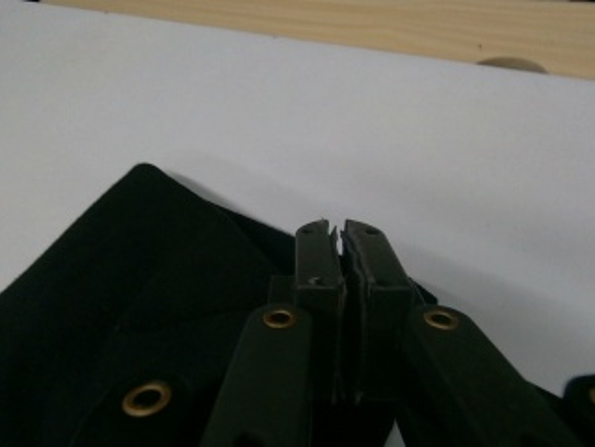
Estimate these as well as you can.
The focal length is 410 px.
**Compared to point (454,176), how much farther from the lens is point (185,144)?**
59 millimetres

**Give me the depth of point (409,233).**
173 millimetres

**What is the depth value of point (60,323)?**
178 millimetres

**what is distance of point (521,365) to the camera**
136 millimetres

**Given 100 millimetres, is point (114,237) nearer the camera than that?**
No

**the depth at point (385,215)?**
181 millimetres

